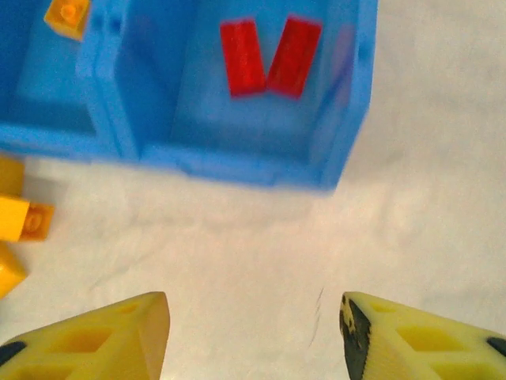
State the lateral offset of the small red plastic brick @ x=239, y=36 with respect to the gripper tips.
1.1 cm left
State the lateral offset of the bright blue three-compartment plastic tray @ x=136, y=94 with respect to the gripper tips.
7.6 cm left
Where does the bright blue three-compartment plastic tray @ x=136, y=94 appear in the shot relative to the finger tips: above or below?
above
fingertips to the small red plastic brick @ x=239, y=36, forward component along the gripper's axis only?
23.4 cm
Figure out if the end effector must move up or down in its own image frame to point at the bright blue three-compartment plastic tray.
up
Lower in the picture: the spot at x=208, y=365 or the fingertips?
the spot at x=208, y=365
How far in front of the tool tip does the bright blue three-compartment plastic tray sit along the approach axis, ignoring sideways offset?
14.0 cm
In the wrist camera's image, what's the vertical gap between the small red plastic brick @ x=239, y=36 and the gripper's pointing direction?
7.5 cm up
